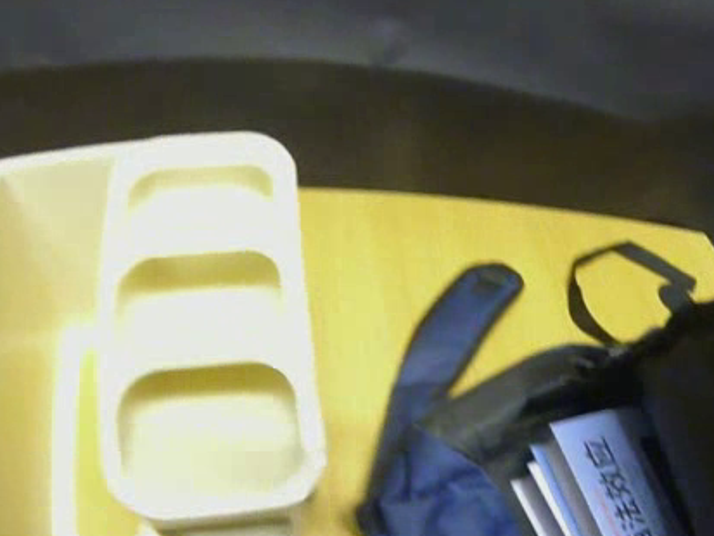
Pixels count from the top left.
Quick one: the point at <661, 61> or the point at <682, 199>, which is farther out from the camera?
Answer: The point at <682, 199>.
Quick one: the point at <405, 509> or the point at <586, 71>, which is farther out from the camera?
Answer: The point at <586, 71>.
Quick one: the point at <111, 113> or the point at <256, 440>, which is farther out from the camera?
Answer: The point at <111, 113>.
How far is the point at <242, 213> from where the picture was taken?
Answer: 299 mm.
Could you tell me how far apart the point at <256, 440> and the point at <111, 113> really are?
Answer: 363 mm.
